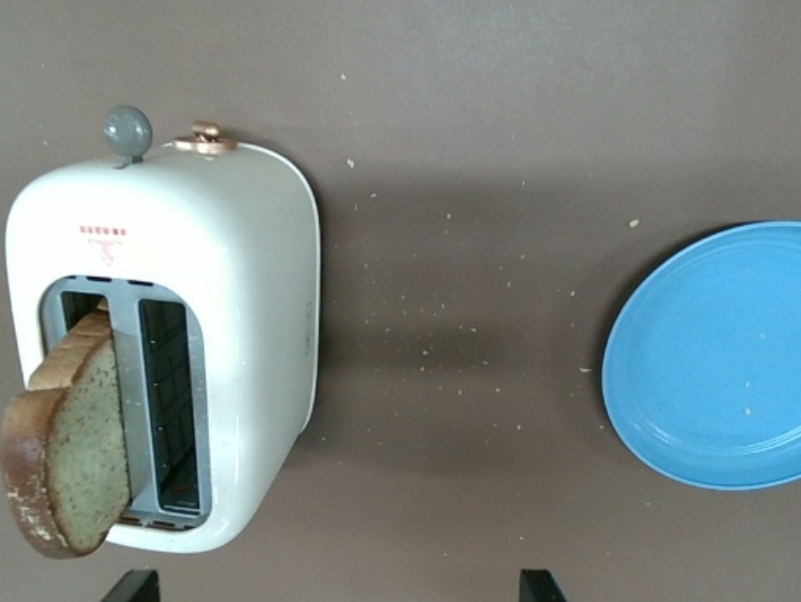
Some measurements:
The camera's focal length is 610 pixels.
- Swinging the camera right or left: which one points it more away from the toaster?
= right
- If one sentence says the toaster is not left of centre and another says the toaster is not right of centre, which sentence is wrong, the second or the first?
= the first
